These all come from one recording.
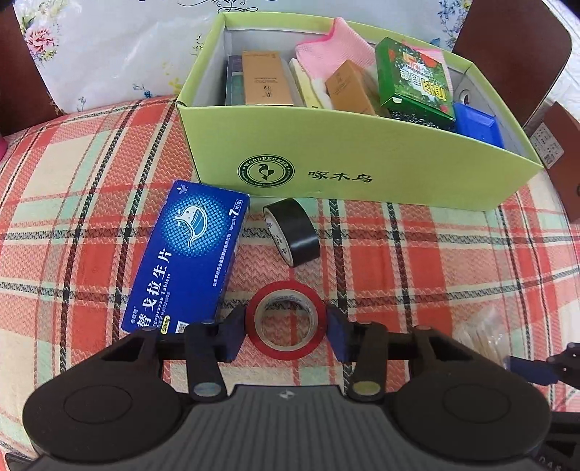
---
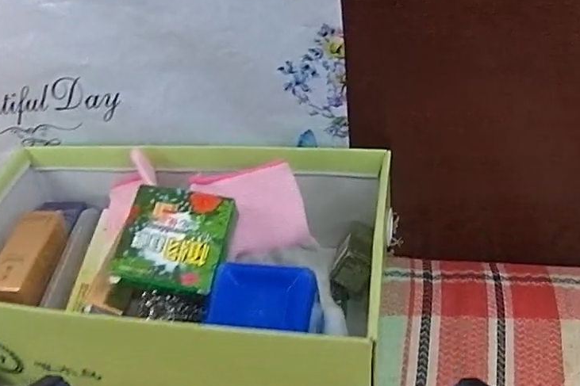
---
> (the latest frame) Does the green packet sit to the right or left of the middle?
Left.
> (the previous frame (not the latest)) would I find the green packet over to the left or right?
Right.
